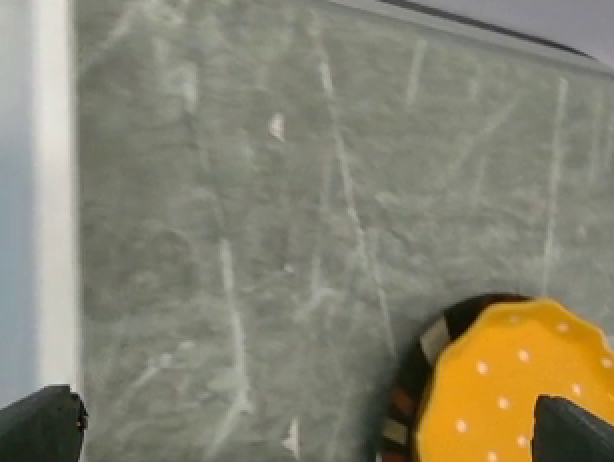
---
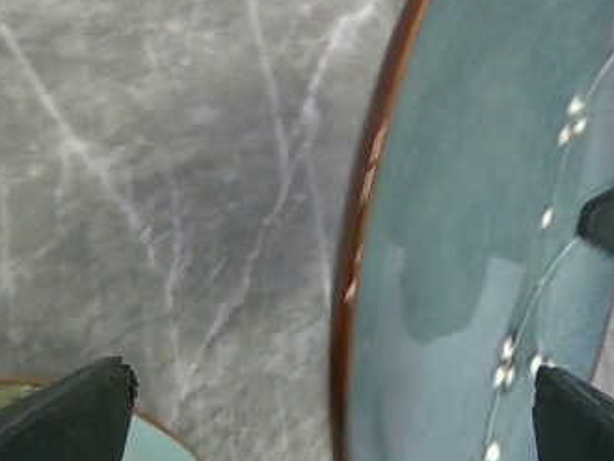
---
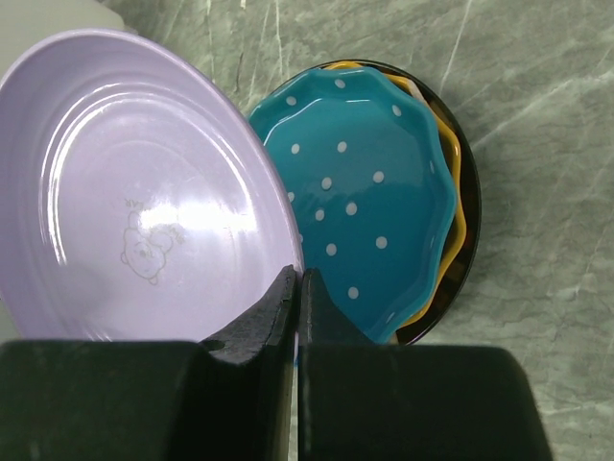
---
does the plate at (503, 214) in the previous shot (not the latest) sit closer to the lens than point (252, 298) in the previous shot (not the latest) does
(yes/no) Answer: yes
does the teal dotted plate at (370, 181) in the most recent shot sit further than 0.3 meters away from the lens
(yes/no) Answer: no
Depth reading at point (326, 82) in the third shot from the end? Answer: It's 0.542 meters away.
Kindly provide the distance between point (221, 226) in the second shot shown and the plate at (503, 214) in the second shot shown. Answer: About 0.214 meters.
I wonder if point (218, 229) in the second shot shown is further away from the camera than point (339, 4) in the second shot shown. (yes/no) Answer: no
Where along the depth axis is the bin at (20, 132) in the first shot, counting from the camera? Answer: That's 0.274 meters.
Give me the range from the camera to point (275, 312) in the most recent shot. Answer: Roughly 0.095 meters.
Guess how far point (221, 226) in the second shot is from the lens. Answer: Somewhere near 0.401 meters.
